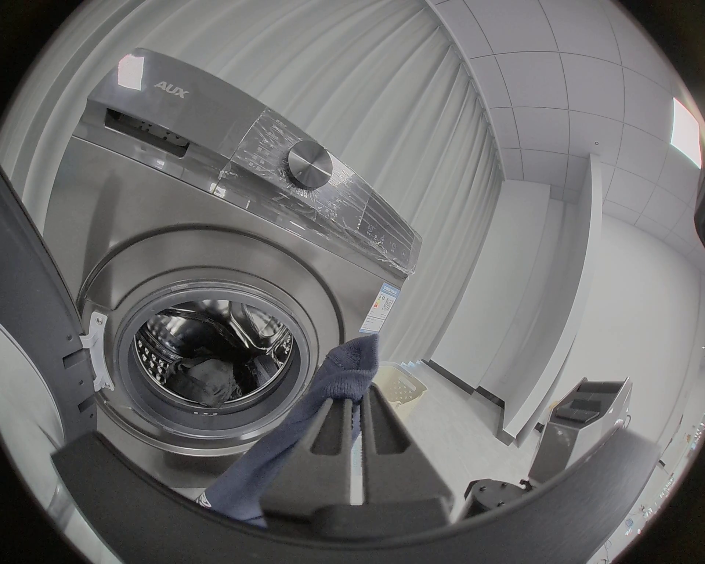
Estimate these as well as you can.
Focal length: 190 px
[request] Kindly provide the distance between the surface at (349, 215) and the surface at (510, 346). A rough figure will do.
[reply] Roughly 2.61m in a straight line.
[request] How far is the surface at (510, 346) from where the picture was taken? A rough figure will do.
[reply] The camera is 1.81m from the surface at (510, 346).
[request] How far are the surface at (481, 382) and the surface at (401, 178) from each other? A rough figure will do.
[reply] Just about 2.46m.
[request] Compute the depth of the surface at (401, 178) in camera coordinates. A rough figure will do.
[reply] Roughly 1.00m.
